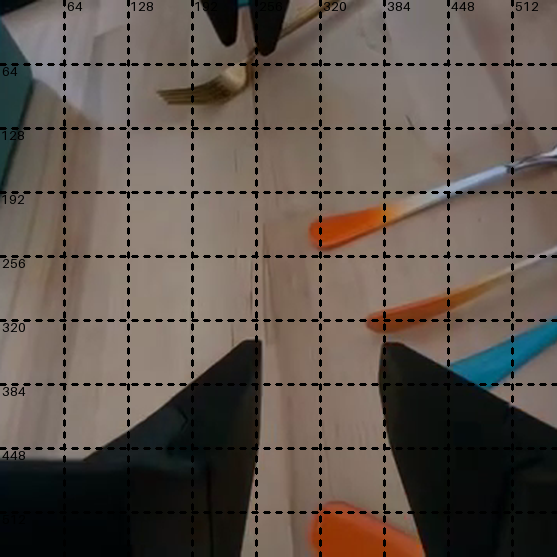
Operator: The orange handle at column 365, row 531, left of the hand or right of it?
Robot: Right.
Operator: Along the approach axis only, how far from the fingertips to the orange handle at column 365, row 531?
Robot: 41mm.
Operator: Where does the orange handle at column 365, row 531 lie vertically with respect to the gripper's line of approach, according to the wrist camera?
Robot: Down by 89mm.
